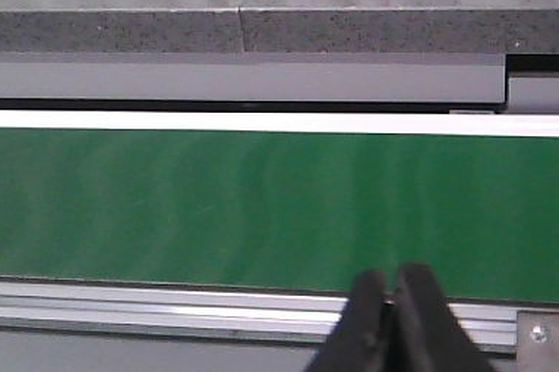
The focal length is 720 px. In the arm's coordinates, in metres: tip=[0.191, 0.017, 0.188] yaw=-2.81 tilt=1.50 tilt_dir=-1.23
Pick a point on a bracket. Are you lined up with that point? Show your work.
Bracket: at (558, 341)
Where the gripper would land if lowered vertically: below the picture
Offset right in the picture ≈ 0.058 m
Offset up in the picture ≈ 0.138 m
Picture right, in the arm's axes = (cos(yaw), sin(yaw)) = (cos(-2.81), sin(-2.81)) = (-0.946, -0.326)
Picture up, in the arm's axes = (-sin(yaw), cos(yaw)) = (0.326, -0.946)
Move = offset right * picture right + offset up * picture up = 0.058 * (-0.946, -0.326) + 0.138 * (0.326, -0.946) = (-0.010, -0.149) m
Goal = tip + move = (0.191, 0.017) + (-0.010, -0.149) = (0.181, -0.132) m
Length of the move = sqrt((-0.010)^2 + (-0.149)^2) = 0.149 m
Lined up (within 0.02 m)? 0.149 >= 0.02, so no
